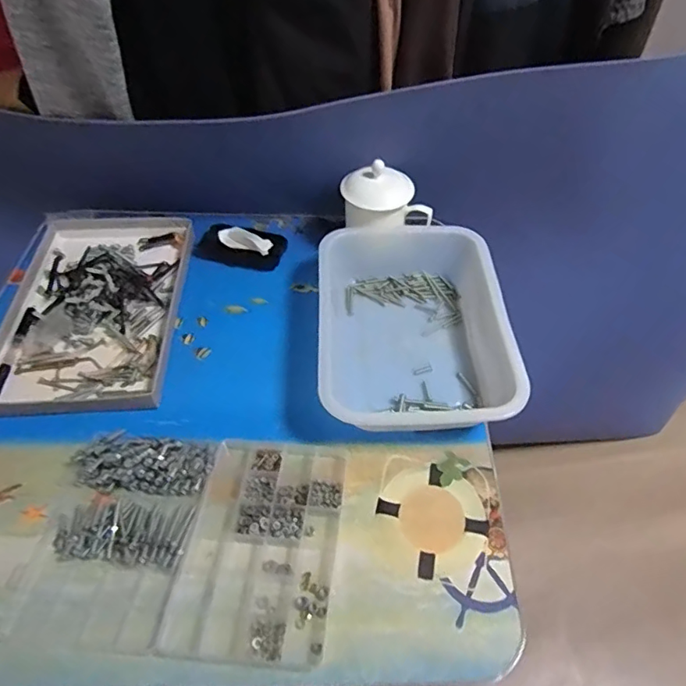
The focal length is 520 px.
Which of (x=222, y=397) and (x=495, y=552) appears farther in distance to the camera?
(x=222, y=397)

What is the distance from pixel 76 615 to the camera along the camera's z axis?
45.0cm

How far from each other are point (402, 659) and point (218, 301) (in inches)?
17.46

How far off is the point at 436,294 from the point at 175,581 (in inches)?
16.86

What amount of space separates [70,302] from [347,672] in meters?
0.504

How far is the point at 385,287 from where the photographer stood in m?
0.677

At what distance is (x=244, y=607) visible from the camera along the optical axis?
1.473 ft

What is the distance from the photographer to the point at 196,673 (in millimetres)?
424

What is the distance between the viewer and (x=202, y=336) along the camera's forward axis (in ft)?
2.117

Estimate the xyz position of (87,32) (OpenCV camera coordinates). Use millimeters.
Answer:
(-254, -311, 535)

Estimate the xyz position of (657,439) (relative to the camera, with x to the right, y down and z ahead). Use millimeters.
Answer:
(707, 216, 1137)

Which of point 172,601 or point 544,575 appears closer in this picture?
point 172,601

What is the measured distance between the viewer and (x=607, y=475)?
106.6cm

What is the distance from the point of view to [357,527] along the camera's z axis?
19.30 inches

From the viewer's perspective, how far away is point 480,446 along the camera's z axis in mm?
544

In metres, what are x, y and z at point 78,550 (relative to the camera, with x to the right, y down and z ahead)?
(-0.228, 0.180, 0.473)

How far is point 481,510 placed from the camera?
1.648ft

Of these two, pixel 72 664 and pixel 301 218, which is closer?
pixel 72 664

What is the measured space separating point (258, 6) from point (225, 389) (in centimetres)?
41.4

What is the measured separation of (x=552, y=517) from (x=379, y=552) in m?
0.638

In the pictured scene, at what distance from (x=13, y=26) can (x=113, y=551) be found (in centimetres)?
53.2

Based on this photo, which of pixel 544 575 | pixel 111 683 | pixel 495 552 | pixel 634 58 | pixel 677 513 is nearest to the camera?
pixel 111 683

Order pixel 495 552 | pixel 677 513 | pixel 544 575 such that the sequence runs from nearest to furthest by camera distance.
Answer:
1. pixel 495 552
2. pixel 544 575
3. pixel 677 513
